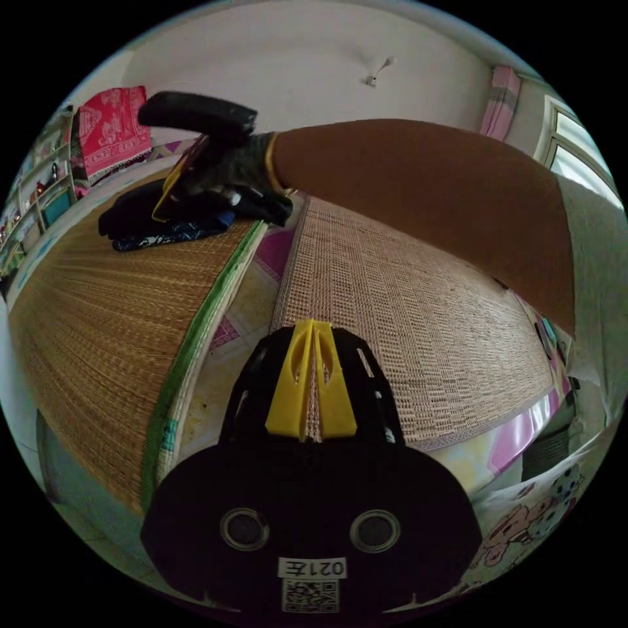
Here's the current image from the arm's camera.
**Question:** What's the range from the camera to the spot at pixel <203, 438> (mm)? A rough figure will do.
**Answer:** Approximately 144 millimetres

**Question:** The spot at pixel <248, 384> is how far from the camera (mm)? A rough figure will do.
**Answer:** Approximately 75 millimetres

**Question:** what's the real distance the spot at pixel <328, 479> to the spot at pixel <379, 324>
(in mm) A rough figure will do.
**Answer:** Approximately 251 millimetres

**Question:** Measure the spot at pixel <248, 384> to the spot at pixel <454, 302>, straight line. (in mm) A rough figure will do.
**Answer:** Approximately 466 millimetres

**Question:** What's the distance to the spot at pixel <328, 479> from the camera position (mm)? A rough figure will do.
**Answer:** Approximately 41 millimetres

**Question:** distance from camera to the spot at pixel <379, 324> (mm)? A rough figure will do.
**Answer:** Approximately 271 millimetres

